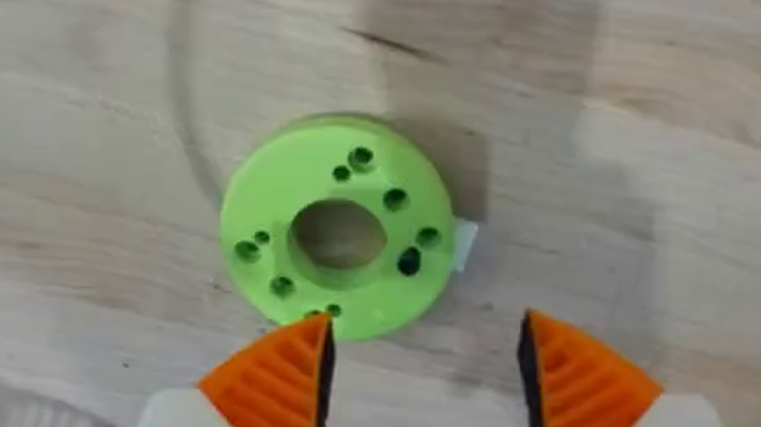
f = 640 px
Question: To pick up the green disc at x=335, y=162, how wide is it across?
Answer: 8.7 centimeters

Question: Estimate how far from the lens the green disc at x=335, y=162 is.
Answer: 22.5 centimeters

